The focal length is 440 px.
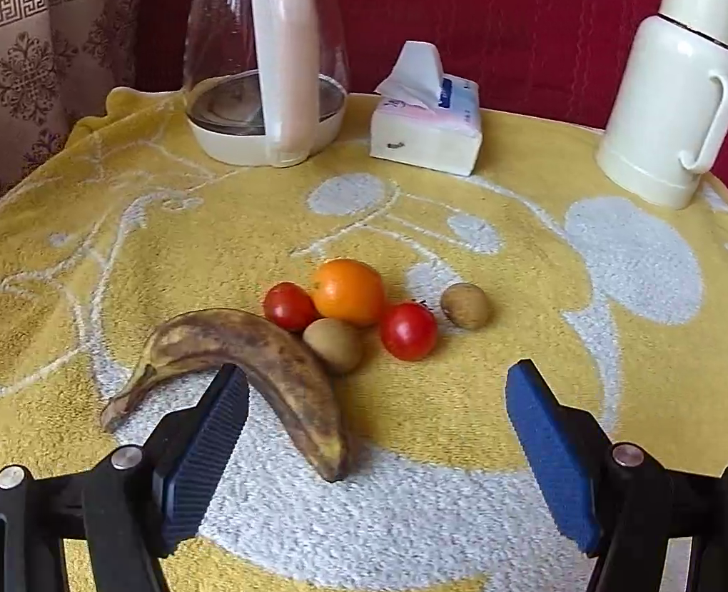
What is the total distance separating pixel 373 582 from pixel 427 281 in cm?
17.3

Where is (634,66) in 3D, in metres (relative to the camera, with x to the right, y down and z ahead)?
(0.267, -0.220, 0.329)

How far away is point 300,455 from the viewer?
186 mm

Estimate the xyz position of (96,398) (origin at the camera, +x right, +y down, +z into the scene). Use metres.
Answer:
(-0.134, 0.054, 0.188)

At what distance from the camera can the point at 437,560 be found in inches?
6.10

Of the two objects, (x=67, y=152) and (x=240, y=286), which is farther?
(x=67, y=152)

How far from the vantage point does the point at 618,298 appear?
267 millimetres

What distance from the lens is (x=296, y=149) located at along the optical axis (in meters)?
0.30

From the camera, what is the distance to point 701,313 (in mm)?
259

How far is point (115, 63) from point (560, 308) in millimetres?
908

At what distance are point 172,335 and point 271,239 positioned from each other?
0.10 m

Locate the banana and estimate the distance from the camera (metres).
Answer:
(267,374), 0.189 metres

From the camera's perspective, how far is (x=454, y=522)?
0.17 meters

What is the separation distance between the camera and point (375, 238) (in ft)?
0.92

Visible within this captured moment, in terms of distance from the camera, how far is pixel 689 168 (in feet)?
1.04

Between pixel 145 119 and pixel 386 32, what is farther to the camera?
pixel 386 32

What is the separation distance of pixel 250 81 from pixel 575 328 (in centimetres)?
28.6
